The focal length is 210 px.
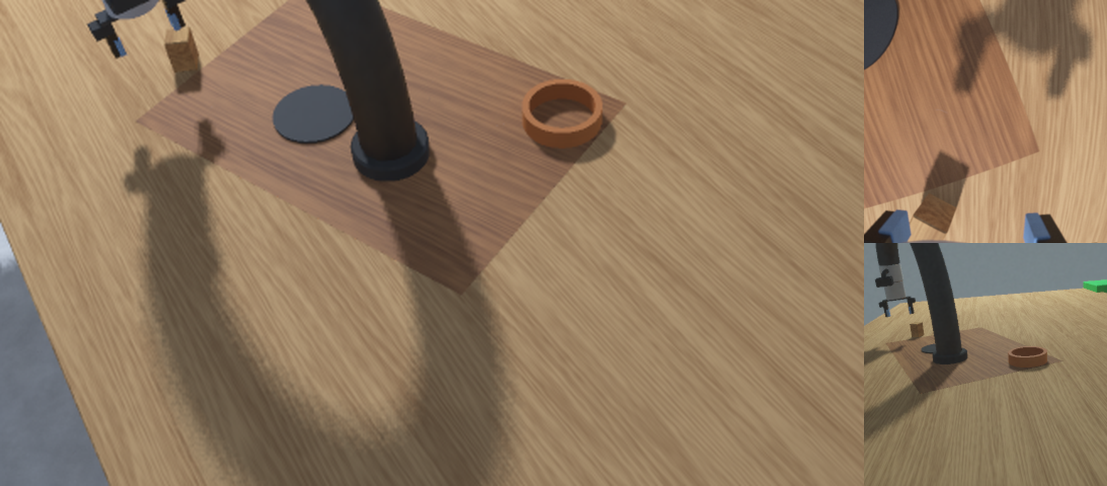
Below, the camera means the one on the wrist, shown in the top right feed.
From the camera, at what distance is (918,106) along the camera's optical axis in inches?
7.19

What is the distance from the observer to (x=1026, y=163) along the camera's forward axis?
18.3 centimetres

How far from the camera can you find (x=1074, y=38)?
0.172 meters

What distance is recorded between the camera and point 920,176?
0.188m

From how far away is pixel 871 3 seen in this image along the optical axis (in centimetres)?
17.3

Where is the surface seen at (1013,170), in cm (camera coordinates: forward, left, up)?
(18.3, -2.6, -4.4)

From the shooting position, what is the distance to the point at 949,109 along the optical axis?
0.182 metres

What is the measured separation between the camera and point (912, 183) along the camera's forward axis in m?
0.188

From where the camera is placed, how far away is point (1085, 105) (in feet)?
0.579

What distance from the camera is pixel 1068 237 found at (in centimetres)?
18.7
